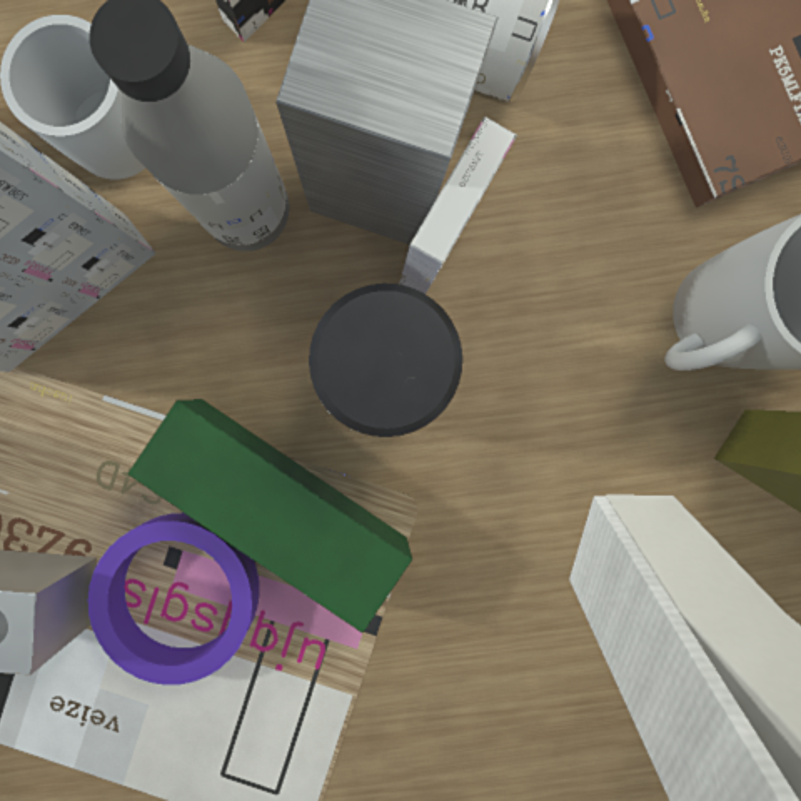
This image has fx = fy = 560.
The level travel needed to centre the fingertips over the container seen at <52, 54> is 24.0 cm.
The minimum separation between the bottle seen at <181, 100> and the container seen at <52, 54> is 3.7 cm.
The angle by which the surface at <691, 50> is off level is 0°.
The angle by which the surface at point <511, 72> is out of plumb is 23°.
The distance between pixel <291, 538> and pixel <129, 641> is 13.1 cm.
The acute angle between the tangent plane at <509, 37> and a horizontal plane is 39°.
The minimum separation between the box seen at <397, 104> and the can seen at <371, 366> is 4.9 cm.
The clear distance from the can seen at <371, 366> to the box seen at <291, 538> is 4.5 cm.
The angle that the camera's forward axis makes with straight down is 3°.
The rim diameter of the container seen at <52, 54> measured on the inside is 5.4 cm.
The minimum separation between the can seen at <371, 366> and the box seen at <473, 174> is 1.7 cm.
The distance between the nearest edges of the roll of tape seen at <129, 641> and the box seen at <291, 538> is 1.0 cm.
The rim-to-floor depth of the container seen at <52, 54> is 6.0 cm.
